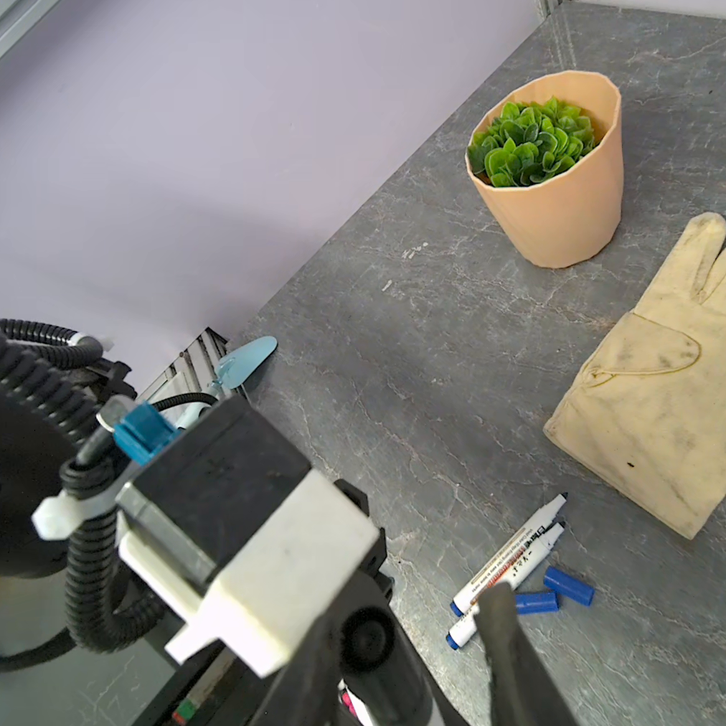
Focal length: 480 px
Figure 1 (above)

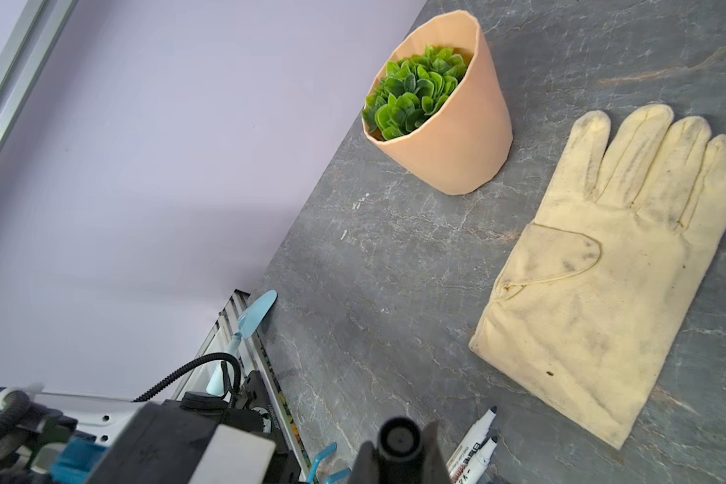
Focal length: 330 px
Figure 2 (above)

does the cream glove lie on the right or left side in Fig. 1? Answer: Right.
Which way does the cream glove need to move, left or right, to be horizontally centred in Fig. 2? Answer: Left.
